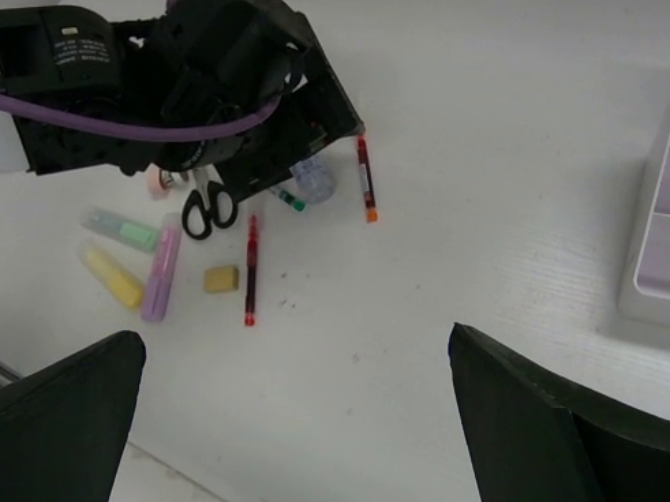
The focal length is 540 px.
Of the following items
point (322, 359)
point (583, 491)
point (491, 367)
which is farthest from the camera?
point (322, 359)

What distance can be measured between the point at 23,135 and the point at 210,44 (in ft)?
0.353

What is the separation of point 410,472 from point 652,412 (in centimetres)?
18.5

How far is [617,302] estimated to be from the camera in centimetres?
42.7

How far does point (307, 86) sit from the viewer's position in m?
0.418

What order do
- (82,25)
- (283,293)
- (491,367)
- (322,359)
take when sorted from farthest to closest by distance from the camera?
(283,293), (322,359), (82,25), (491,367)

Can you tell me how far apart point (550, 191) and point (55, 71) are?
38.8cm

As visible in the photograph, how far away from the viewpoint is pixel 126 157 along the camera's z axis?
0.302 metres

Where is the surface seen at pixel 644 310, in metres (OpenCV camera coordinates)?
(0.221, 0.043, 0.389)

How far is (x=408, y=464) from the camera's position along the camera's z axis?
429 millimetres

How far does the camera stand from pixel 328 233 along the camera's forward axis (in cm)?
52.1

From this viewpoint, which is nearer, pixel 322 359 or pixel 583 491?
pixel 583 491

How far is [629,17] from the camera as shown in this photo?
507mm

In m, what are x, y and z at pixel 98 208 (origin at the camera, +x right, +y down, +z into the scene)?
(-0.276, -0.050, 0.619)

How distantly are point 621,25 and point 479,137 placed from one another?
16.3cm

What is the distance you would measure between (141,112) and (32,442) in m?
0.239

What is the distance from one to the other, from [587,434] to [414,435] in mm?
380

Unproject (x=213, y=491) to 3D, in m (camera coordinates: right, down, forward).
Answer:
(-0.108, 0.214, 0.466)

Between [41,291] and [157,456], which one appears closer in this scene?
[157,456]

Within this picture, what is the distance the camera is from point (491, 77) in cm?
52.8

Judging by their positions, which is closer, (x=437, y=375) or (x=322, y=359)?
(x=437, y=375)

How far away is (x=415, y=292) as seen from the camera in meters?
0.477

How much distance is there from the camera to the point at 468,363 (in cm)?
13.3
